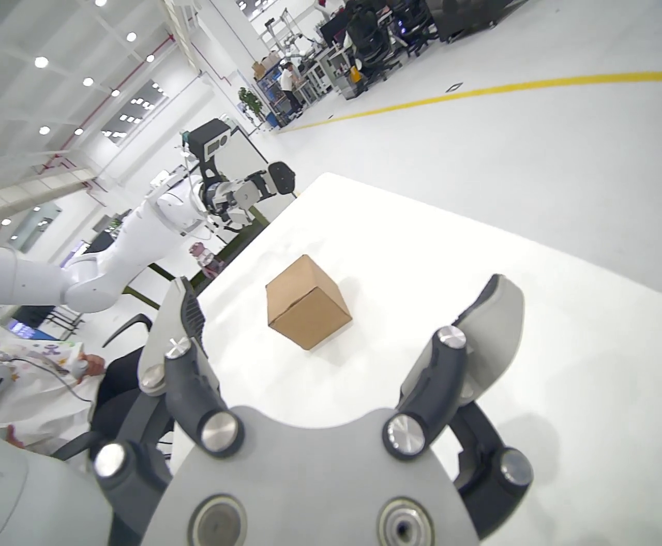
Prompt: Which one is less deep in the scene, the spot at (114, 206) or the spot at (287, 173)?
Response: the spot at (287, 173)

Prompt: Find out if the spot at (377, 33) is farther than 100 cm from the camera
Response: yes

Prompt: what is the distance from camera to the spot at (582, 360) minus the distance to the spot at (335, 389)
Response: -12 cm

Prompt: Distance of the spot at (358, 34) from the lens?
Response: 231 cm

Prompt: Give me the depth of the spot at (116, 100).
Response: 510 cm

